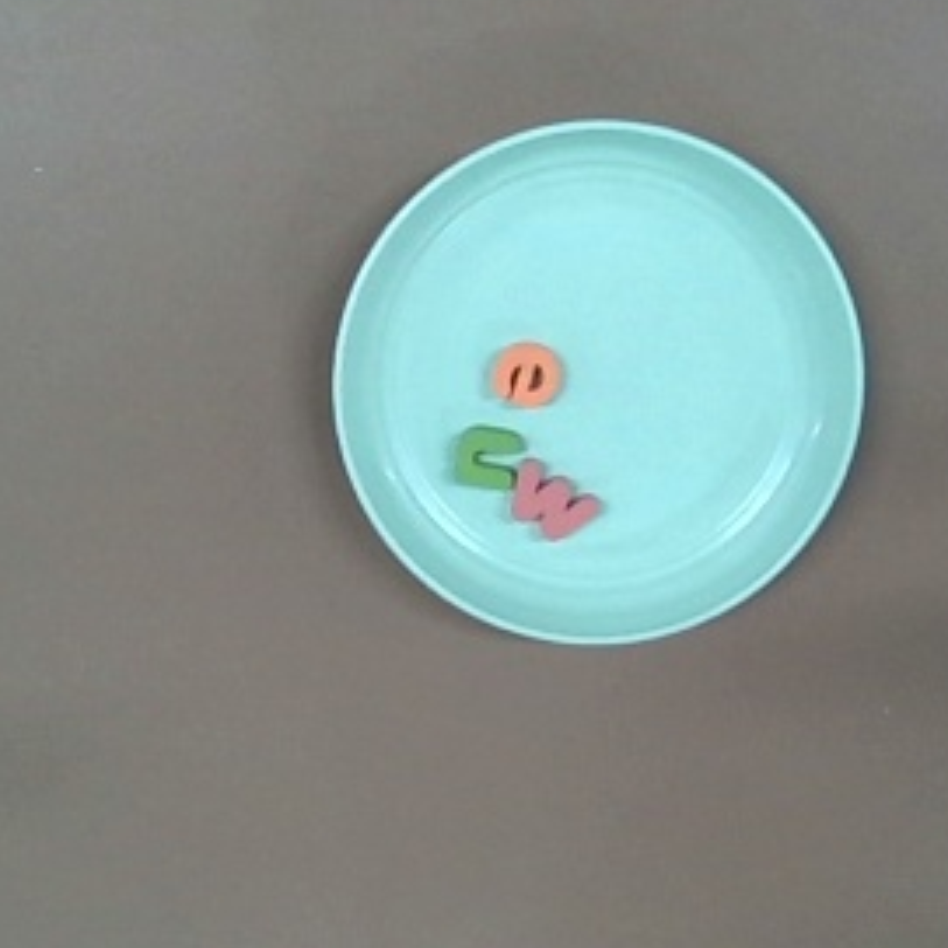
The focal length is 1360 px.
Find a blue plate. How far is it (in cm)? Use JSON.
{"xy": [617, 243], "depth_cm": 51.4}
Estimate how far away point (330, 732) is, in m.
0.570
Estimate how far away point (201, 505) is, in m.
0.547
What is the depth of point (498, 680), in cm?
56.3
